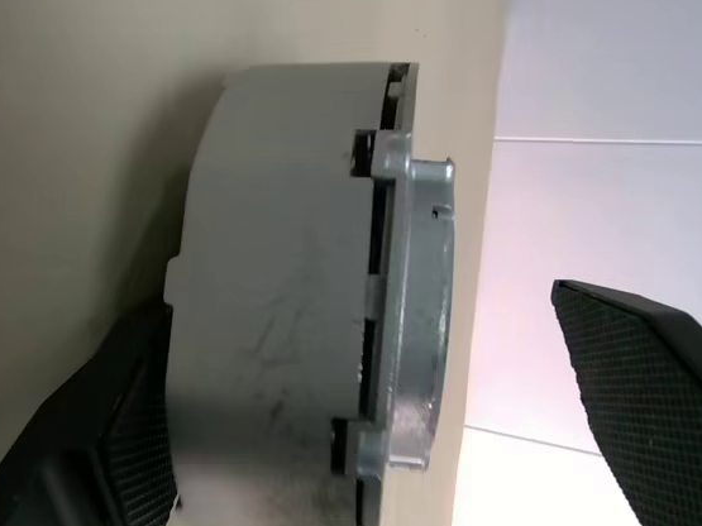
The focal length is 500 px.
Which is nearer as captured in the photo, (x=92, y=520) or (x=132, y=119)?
(x=92, y=520)

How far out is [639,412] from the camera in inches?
2.97

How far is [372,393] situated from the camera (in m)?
0.066

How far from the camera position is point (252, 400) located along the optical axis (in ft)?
0.219

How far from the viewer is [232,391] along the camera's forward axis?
0.067 m

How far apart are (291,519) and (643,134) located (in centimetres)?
58.3

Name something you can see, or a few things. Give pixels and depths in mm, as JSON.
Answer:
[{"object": "motor housing", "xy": [294, 329], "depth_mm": 66}, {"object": "lid", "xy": [419, 315], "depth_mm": 74}]

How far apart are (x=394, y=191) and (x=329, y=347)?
2.3cm

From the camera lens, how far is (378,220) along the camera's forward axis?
7.0 cm

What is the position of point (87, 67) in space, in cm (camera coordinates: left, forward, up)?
(4.2, 7.6, 3.1)

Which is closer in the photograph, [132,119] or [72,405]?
[72,405]

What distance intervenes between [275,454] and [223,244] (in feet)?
0.098

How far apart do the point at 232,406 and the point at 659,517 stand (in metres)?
0.062

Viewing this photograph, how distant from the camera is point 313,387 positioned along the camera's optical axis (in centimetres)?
6.5

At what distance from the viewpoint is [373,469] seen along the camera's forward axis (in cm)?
6.5

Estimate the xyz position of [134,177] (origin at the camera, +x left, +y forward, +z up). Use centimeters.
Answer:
(3.8, 8.5, 1.5)

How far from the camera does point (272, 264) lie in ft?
0.224
